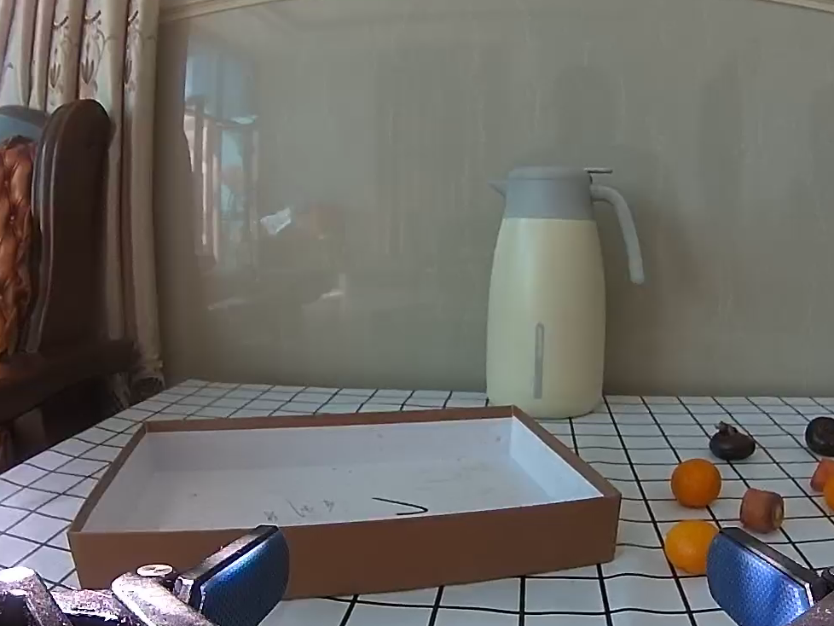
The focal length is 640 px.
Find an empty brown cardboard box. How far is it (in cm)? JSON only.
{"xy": [346, 540], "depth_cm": 34.1}
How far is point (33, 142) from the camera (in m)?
0.657
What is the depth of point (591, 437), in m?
0.648
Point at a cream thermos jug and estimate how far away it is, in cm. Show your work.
Location: (546, 302)
Opposite edges: (560, 418), (571, 167)
Apparent size = √((571 - 560)² + (418 - 167)²) = 251 px
Real size ≈ 27.3 cm
Distance from the camera = focal length × real size / apparent size = 640 × 27.3 / 251 = 69.6 cm
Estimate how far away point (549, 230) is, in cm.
66.6
